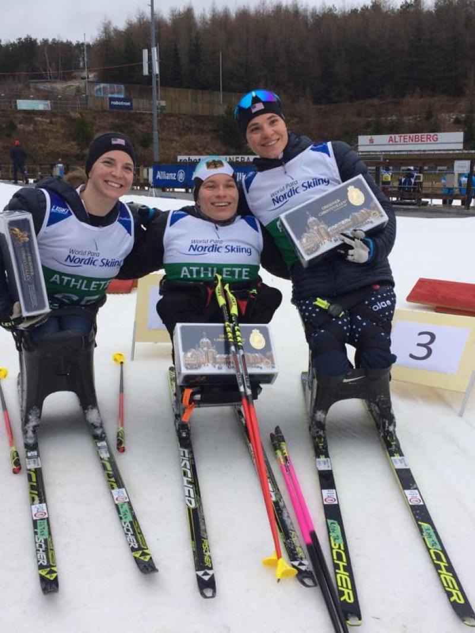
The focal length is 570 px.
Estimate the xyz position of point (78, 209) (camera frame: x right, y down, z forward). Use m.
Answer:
(-0.82, -0.55, 2.95)

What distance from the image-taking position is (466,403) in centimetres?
355

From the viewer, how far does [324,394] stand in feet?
9.80

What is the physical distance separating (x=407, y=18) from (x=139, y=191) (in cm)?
5191

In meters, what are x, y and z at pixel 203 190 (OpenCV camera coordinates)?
(-0.19, -0.68, 3.12)

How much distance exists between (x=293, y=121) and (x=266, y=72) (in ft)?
40.9

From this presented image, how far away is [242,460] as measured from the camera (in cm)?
294

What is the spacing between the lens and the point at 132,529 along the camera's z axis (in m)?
2.34

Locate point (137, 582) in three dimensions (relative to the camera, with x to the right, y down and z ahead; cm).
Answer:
(-36, 96, 208)

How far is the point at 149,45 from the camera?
6700 cm

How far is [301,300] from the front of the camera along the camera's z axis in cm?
314

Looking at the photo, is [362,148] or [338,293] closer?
[338,293]

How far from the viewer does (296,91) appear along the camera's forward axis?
61.3m

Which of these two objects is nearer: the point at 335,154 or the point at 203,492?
the point at 203,492

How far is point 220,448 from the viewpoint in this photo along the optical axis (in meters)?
3.07

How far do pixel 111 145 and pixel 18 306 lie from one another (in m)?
0.96

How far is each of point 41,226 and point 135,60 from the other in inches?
2363

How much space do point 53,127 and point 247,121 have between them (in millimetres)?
43300

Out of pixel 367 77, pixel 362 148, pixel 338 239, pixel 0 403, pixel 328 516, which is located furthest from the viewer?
pixel 367 77

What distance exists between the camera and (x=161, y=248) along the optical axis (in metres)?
3.19

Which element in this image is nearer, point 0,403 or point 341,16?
point 0,403

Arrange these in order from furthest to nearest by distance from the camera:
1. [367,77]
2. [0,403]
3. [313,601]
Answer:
[367,77]
[0,403]
[313,601]

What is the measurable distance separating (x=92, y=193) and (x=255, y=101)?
101 centimetres
